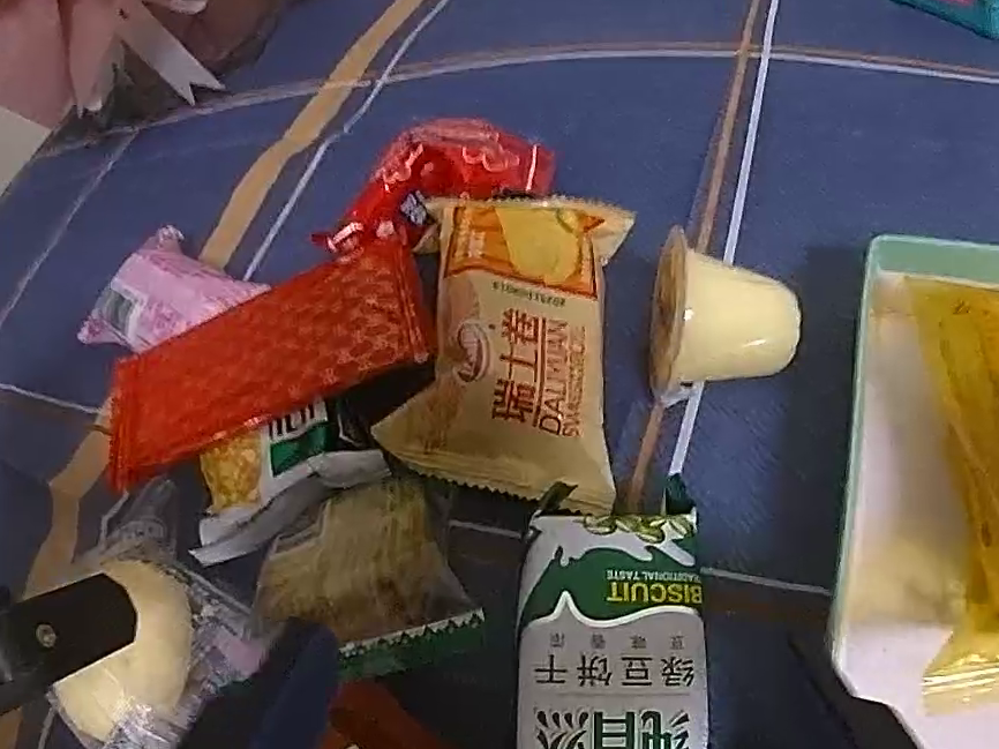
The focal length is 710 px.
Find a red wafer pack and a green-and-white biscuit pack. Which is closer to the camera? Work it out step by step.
Red wafer pack: at (276, 376), depth ~ 20.4 cm
Green-and-white biscuit pack: at (616, 653), depth ~ 14.5 cm
Comparison: 14.5 < 20.4
Closer: green-and-white biscuit pack
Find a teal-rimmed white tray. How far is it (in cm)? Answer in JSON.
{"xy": [858, 434], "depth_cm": 15.0}
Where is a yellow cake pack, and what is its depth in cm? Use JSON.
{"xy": [530, 353], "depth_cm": 18.4}
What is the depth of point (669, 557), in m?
0.16
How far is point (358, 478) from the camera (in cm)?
20.0
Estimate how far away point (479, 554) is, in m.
0.20
